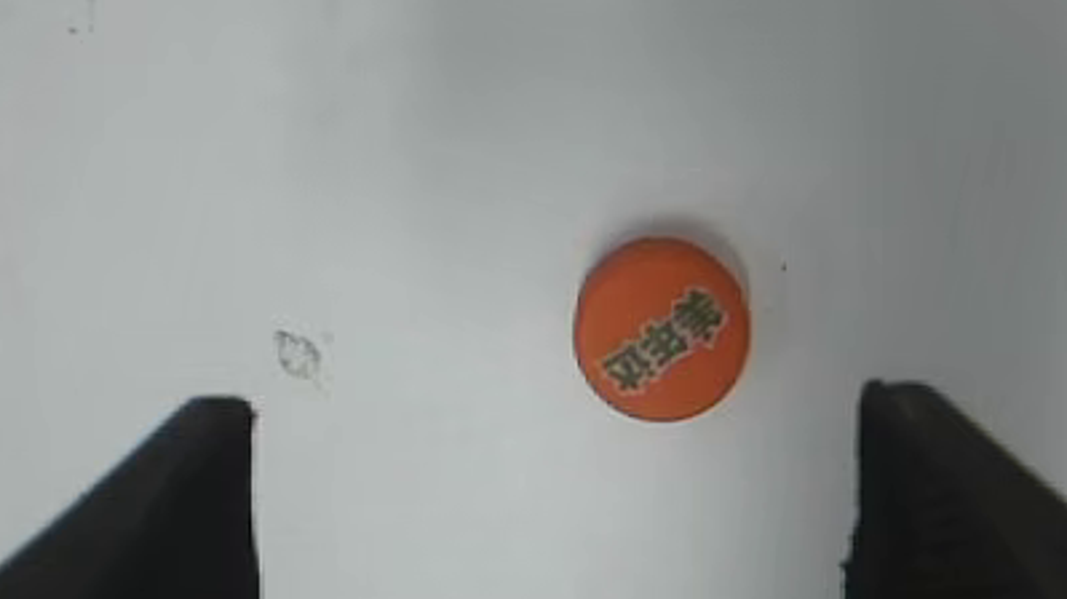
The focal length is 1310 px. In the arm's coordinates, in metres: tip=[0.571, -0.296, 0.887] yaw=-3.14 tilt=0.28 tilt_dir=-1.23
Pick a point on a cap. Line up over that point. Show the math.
Cap: pixel (659, 322)
Spot straight below the gripper: (601, 281)
Offset right in the image ≈ 0.009 m
Offset up in the image ≈ -0.006 m
Image right, in the arm's axes = (cos(yaw), sin(yaw)) = (cos(-3.14), sin(-3.14)) = (-1.000, -0.002)
Image up, in the arm's axes = (-sin(yaw), cos(yaw)) = (0.002, -1.000)
Move = offset right × image right + offset up × image up = 0.009 × (-1.000, -0.002) + (-0.006) × (0.002, -1.000) = (-0.009, 0.006) m
New position = tip + move = (0.571, -0.296) + (-0.009, 0.006) = (0.562, -0.290) m
Length of the move = √((-0.009)² + 0.006²) = 0.011 m
Lined up before the move (within 0.02 m)? 0.011 < 0.02, so yes
